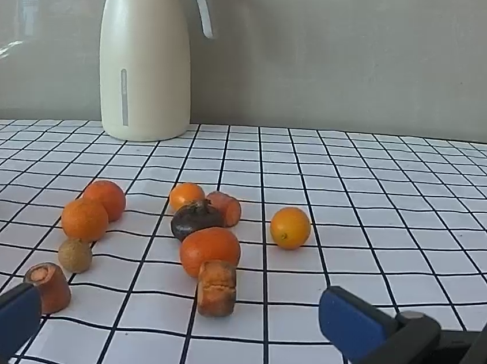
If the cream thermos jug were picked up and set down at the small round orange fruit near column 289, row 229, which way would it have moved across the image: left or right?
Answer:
right
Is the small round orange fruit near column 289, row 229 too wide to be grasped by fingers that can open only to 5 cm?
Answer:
no
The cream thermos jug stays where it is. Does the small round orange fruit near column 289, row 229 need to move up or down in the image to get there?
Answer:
up
